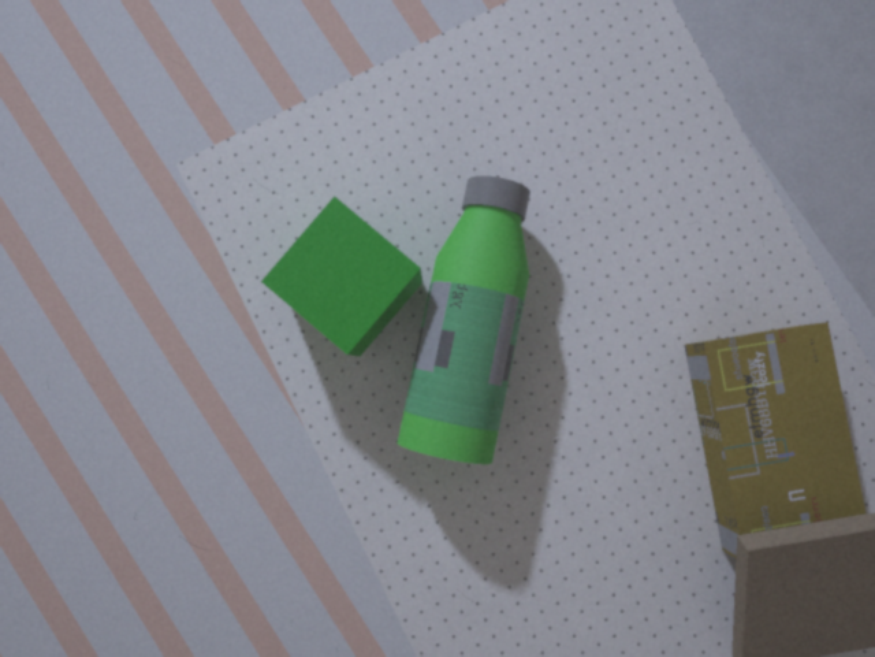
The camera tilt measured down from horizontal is 87 degrees.
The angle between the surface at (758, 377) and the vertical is 90 degrees.
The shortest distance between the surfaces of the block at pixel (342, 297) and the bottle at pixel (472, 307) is 0.4 centimetres.
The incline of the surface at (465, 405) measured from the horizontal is 11 degrees.
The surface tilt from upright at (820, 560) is 63 degrees.
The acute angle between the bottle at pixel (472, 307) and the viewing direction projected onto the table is 11 degrees.
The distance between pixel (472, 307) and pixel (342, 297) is 5.5 centimetres.
